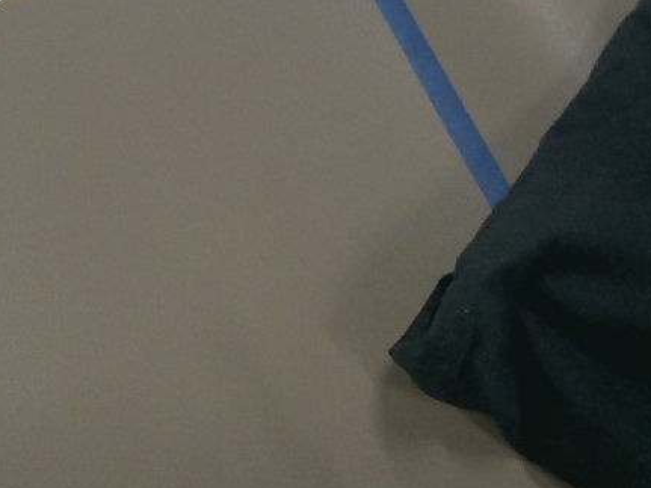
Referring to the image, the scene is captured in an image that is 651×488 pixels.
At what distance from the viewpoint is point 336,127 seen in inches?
10.38

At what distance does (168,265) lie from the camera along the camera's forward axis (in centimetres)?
25.4

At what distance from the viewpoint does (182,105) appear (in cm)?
27.2

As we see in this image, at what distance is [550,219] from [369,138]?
0.074m

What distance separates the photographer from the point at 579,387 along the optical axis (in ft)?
0.720

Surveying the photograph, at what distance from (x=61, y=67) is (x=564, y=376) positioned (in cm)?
22.1

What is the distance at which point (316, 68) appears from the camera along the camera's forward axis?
0.271m

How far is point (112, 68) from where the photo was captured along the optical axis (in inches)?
10.98

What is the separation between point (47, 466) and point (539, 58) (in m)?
0.228

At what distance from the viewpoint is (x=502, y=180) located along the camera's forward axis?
0.829ft

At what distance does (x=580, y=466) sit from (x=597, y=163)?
9.9 cm

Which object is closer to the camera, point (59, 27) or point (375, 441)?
point (375, 441)

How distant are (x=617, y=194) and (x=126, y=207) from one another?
174mm

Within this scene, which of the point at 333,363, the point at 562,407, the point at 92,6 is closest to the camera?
the point at 562,407

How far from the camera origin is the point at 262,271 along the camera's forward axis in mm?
251

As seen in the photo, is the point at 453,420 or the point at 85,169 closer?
the point at 453,420

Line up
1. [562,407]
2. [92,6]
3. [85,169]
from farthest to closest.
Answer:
[92,6] → [85,169] → [562,407]

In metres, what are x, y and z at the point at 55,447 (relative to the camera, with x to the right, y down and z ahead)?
(-0.090, 0.068, 0.241)

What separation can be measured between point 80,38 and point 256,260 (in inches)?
4.73

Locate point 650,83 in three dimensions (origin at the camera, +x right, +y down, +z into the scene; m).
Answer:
(0.114, -0.056, 0.242)

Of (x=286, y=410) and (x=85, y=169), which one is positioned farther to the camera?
(x=85, y=169)

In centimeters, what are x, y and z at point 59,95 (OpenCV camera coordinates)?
(-10.5, -5.8, 27.7)

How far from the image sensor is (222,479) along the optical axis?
233mm
